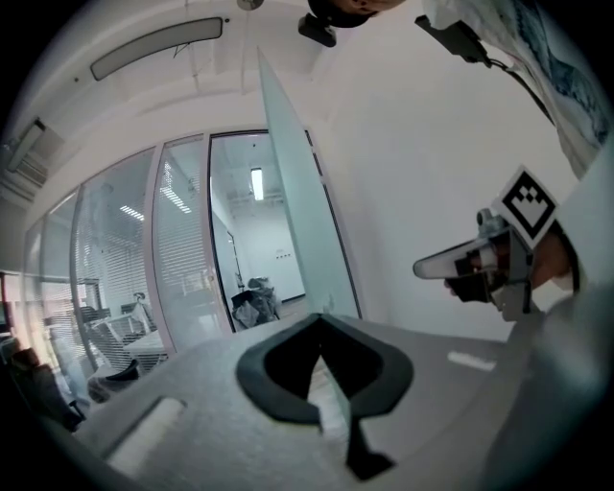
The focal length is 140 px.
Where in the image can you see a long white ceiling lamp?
(158, 46)

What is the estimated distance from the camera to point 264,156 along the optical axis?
2816mm

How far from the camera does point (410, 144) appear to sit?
1.988 feet

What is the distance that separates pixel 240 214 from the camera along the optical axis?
4.27 meters

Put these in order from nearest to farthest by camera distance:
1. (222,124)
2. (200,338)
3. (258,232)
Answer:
(200,338)
(222,124)
(258,232)

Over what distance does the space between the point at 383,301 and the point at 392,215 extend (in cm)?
62.5

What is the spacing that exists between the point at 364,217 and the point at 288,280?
3713 millimetres

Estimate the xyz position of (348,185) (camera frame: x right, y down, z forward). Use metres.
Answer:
(0.299, -0.446, 1.067)

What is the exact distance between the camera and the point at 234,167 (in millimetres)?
2774

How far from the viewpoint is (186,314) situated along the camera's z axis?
2.068 feet

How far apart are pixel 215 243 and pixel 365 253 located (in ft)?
3.29

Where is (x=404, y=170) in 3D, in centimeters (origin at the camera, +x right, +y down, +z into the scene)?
(53.5, -41.3, 68.9)

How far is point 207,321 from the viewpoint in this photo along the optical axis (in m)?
0.67

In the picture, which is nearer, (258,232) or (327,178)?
(327,178)

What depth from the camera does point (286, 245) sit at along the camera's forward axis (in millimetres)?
4488

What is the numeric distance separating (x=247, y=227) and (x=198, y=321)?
396.4 cm

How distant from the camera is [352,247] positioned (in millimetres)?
999

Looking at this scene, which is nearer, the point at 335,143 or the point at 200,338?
the point at 200,338
